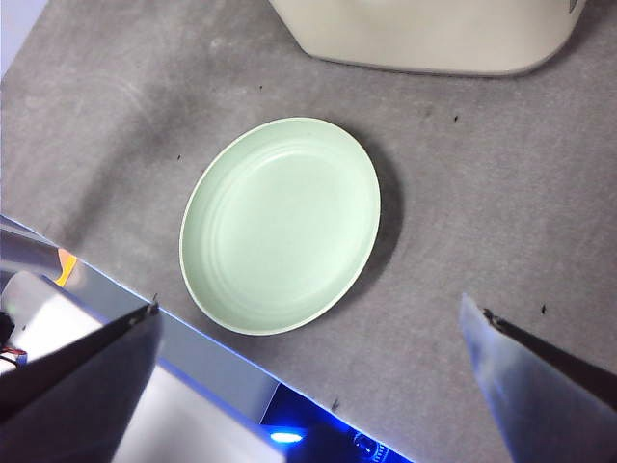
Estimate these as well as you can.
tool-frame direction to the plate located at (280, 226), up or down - down
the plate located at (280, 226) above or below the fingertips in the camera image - above
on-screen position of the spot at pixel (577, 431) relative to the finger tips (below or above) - below
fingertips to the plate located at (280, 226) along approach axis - 0.256 metres
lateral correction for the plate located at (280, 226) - left
